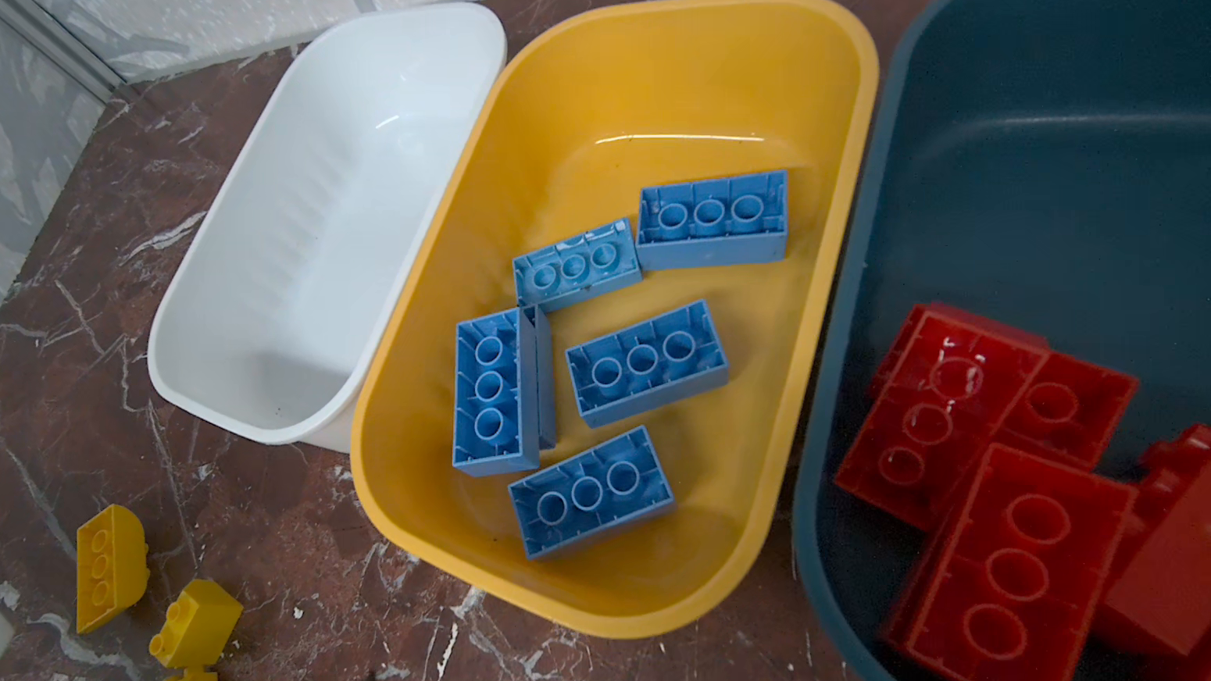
To tow the white tub at pixel (287, 284) closer to the centre of the photo, which side of it should the rope be tied to, right or left? Return JSON.
=> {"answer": "right"}
On a centred gripper, which side is a bumper pad against the toppled yellow block at pixel (109, 538) least needed, left or right? Return JSON.
=> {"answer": "right"}
